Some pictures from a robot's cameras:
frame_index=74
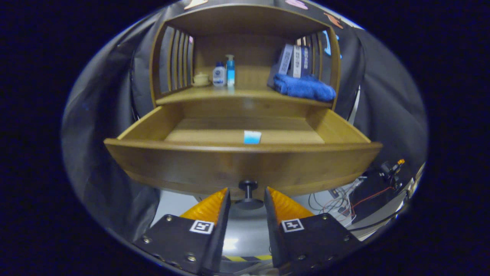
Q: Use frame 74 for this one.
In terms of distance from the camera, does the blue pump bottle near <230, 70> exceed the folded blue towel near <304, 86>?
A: yes
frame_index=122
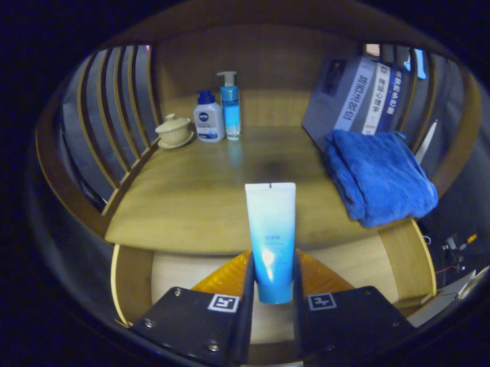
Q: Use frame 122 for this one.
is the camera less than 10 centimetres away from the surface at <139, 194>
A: no
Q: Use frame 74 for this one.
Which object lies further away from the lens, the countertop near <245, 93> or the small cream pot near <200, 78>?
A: the small cream pot
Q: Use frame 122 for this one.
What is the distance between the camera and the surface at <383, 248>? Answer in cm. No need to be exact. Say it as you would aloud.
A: twenty-three centimetres
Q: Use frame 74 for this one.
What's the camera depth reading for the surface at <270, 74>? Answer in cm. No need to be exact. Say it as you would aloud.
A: fifty-four centimetres
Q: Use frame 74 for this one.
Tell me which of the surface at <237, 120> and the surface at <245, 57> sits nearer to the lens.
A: the surface at <237, 120>
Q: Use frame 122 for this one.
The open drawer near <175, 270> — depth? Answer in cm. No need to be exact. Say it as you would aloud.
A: twenty-seven centimetres
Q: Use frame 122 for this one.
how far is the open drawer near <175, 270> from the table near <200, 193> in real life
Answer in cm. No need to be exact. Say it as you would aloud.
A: nineteen centimetres
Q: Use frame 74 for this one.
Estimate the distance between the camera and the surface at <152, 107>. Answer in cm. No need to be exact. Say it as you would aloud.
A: fifty-four centimetres
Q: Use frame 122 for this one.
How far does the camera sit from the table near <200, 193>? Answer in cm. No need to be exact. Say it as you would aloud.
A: twenty-five centimetres
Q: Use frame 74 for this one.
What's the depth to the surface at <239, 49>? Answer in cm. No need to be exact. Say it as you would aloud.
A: forty-five centimetres
